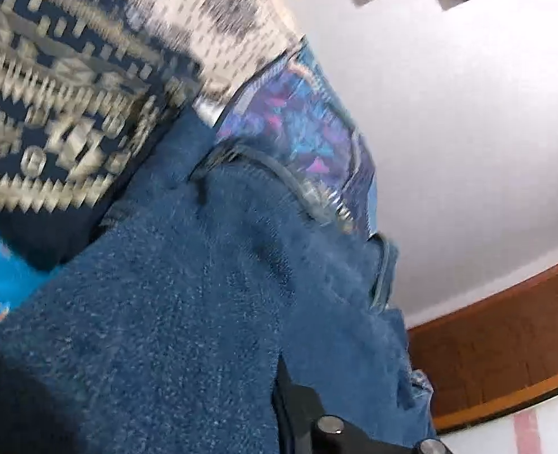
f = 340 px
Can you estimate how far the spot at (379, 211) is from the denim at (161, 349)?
Around 70.0 in.
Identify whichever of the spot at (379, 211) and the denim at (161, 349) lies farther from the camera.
My answer is the spot at (379, 211).
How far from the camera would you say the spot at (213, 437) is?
The camera is 2.6 in from the spot at (213, 437).
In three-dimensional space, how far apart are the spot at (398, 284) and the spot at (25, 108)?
Close to 86.3 in.
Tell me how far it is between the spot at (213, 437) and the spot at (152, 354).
approx 0.9 in
